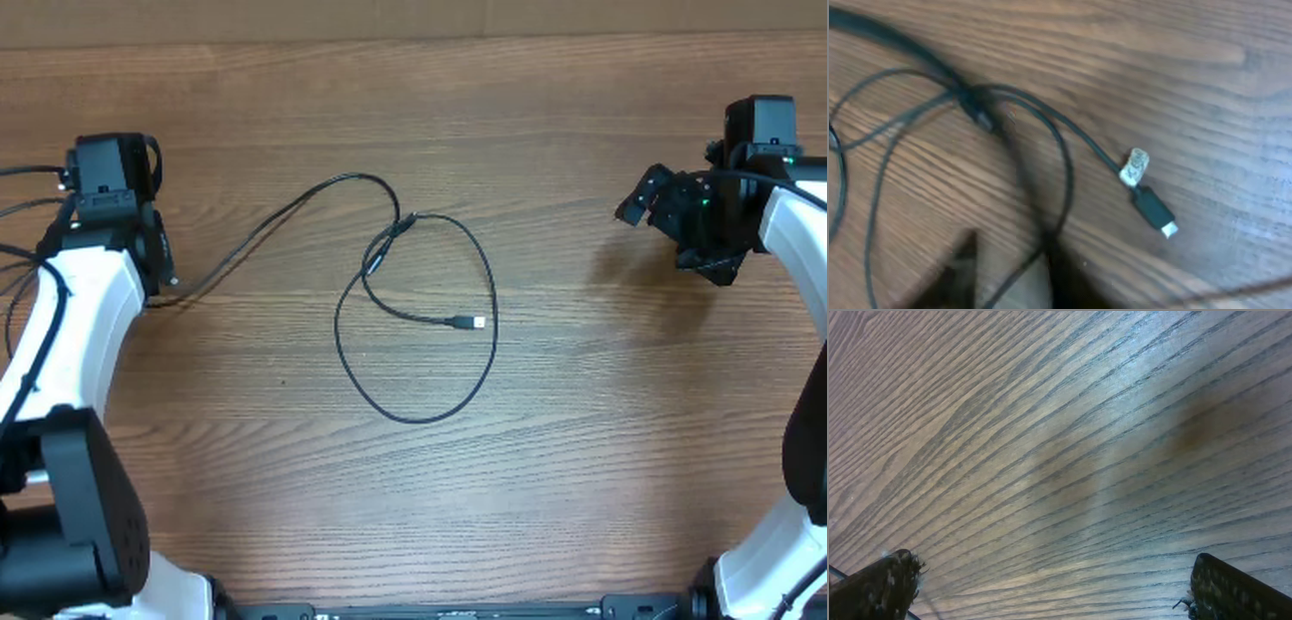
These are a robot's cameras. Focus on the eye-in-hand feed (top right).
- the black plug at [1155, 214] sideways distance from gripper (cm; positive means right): 7
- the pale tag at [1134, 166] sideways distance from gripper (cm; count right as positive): 7
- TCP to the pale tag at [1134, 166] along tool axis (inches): 3
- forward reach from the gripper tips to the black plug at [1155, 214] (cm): 6
